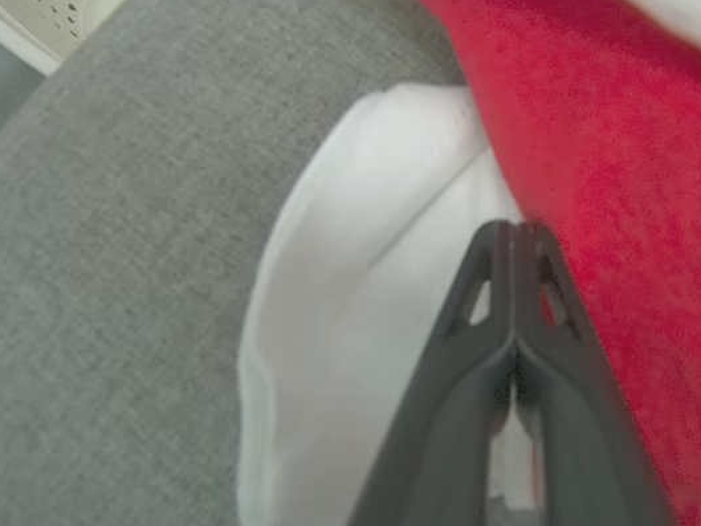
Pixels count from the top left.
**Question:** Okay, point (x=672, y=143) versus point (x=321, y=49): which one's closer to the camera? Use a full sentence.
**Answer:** Checking point (x=672, y=143) against point (x=321, y=49), the one with less depth is point (x=672, y=143).

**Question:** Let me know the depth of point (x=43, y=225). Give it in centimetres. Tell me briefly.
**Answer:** Measured from the camera, point (x=43, y=225) is 14.6 cm away.

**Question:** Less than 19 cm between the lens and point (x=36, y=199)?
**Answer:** yes

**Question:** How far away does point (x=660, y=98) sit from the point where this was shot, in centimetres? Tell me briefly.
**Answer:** Looking through the camera, point (x=660, y=98) is about 9.2 cm away.

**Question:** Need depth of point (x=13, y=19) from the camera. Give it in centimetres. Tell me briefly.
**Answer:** The depth at point (x=13, y=19) is 35.7 cm.

